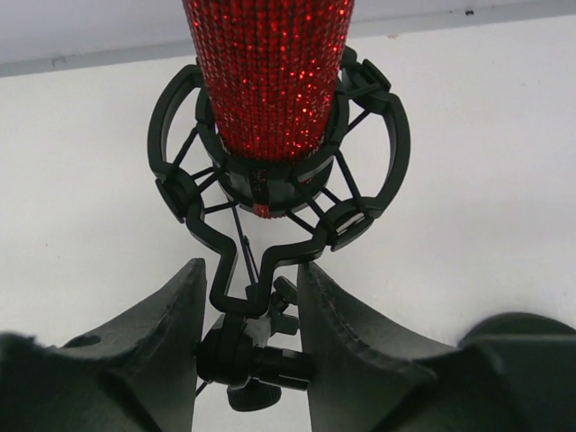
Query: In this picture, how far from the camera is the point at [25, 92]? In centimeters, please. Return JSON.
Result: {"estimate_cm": 35.1}
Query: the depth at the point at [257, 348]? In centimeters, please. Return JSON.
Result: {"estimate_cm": 11.7}
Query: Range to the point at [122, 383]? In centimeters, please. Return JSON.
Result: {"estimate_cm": 5.0}
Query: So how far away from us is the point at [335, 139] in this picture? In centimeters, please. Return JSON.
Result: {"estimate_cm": 13.1}
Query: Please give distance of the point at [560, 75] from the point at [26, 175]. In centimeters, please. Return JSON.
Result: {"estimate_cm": 47.2}
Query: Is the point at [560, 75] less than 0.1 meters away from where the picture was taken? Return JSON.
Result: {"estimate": false}
